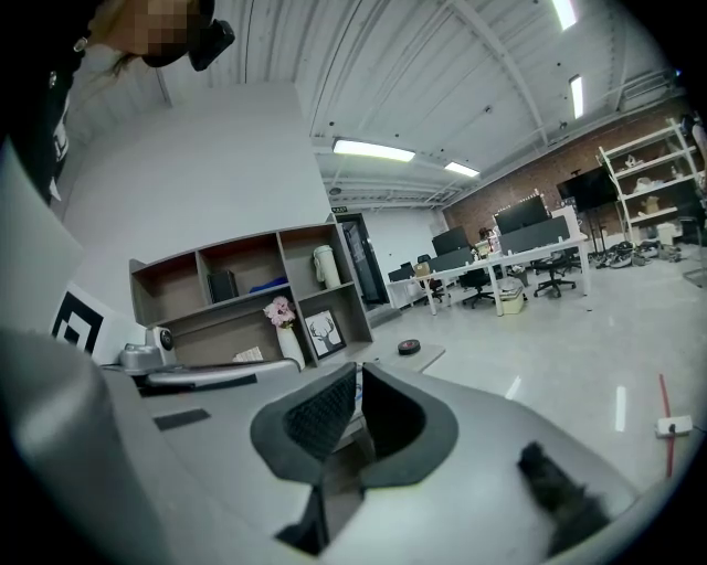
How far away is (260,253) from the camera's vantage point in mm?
668

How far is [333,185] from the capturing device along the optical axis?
8.352 ft

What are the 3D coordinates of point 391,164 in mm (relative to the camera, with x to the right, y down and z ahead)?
(619, -2150, 2652)

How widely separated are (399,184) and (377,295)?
2617mm

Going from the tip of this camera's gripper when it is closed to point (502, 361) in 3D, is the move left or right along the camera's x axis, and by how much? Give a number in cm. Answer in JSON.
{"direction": "right", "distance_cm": 120.8}

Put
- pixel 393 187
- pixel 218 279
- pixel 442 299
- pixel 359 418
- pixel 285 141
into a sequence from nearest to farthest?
1. pixel 359 418
2. pixel 218 279
3. pixel 285 141
4. pixel 393 187
5. pixel 442 299

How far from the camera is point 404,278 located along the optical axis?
133.75 inches

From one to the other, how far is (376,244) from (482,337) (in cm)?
304.8

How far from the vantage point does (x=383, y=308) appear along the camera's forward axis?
385.0 cm

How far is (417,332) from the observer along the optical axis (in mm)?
2374

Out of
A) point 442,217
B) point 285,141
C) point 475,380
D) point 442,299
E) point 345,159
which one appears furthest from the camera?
point 442,217

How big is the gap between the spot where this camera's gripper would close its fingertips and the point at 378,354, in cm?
50.3

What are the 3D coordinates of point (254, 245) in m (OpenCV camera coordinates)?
(-0.428, -0.153, 0.621)

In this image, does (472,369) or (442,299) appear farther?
(442,299)

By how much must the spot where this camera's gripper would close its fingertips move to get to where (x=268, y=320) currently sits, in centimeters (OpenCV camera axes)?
(-36.7, 10.9, 53.9)

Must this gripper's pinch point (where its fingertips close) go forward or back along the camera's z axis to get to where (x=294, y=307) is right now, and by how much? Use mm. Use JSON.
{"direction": "forward", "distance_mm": 533}

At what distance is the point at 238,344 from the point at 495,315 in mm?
2713

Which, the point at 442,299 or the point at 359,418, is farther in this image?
the point at 442,299

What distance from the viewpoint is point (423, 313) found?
10.507 ft

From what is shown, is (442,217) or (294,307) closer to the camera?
(294,307)

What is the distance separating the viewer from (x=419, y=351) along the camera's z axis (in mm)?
483

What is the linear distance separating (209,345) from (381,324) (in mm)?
3161

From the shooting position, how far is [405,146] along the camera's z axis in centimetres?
222.3

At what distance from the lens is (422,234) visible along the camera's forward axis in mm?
4538

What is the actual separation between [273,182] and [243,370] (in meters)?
0.92

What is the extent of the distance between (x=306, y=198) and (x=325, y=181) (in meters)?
2.05

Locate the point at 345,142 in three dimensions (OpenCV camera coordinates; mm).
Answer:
(-134, -1497, 1478)
